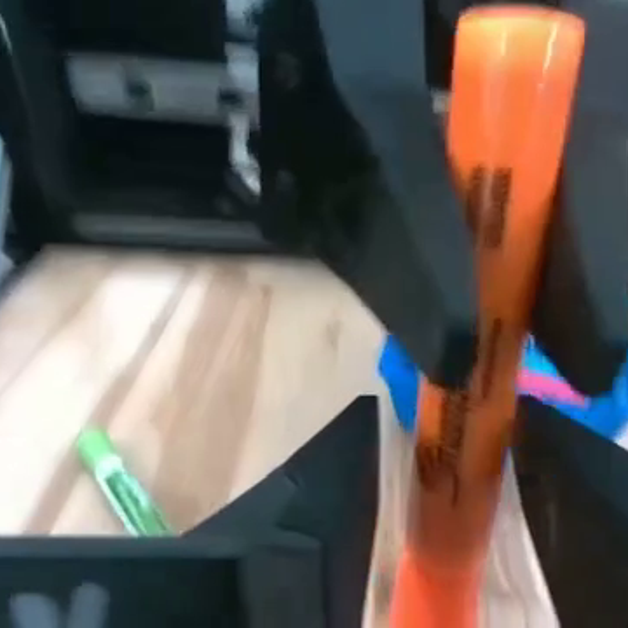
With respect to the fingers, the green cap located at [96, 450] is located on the left.
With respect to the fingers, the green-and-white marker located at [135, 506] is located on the left.
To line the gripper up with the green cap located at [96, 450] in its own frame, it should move 181 mm to the left and 131 mm down.
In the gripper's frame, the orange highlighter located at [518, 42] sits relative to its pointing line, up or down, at 64 mm up.
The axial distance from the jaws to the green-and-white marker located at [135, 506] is 147 mm.
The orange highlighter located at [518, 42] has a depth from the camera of 76 mm.
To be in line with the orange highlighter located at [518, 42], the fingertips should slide 7 mm to the right.
